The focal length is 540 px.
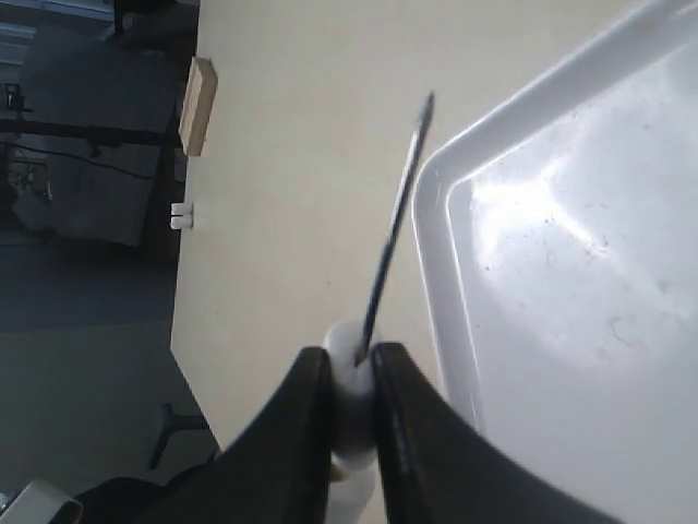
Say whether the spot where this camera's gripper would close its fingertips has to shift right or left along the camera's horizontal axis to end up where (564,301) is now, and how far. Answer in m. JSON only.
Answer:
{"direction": "right", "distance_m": 0.083}

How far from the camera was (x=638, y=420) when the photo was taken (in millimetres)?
185

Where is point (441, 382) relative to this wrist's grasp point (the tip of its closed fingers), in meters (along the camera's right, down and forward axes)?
(0.047, 0.040, 0.157)

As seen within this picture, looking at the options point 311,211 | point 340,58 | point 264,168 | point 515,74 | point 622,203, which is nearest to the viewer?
point 622,203

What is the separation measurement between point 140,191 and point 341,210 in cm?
152.6

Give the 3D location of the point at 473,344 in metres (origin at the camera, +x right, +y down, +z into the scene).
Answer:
(0.060, 0.050, 0.255)

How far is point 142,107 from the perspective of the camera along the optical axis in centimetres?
175.3

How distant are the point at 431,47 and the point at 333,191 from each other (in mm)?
130

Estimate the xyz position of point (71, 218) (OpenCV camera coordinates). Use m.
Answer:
(-0.924, -0.069, 1.814)

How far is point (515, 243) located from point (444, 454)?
0.173 m

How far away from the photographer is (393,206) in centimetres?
32.1

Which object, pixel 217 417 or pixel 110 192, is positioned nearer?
pixel 217 417

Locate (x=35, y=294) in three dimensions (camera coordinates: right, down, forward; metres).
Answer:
(-0.968, 0.170, 1.684)

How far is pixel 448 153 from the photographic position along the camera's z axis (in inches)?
10.45

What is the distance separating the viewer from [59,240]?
77.67 inches

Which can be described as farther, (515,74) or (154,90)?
(154,90)

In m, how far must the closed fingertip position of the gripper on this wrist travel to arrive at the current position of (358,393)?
0.016

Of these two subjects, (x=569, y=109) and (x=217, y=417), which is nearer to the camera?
(x=569, y=109)

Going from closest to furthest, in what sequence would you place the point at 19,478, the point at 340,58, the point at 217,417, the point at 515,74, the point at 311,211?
the point at 515,74
the point at 340,58
the point at 311,211
the point at 217,417
the point at 19,478

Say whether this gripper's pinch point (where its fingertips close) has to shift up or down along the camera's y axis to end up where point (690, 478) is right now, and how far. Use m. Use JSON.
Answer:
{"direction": "down", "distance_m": 0.041}

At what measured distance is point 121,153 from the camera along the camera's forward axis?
1675 millimetres

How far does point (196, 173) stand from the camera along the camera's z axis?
74.1 cm

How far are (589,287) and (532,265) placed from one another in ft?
0.091

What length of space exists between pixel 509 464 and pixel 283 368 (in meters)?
0.403

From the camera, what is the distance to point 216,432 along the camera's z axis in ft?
2.046

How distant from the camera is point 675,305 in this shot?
0.573 ft

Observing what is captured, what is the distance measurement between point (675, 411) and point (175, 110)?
71.11 inches
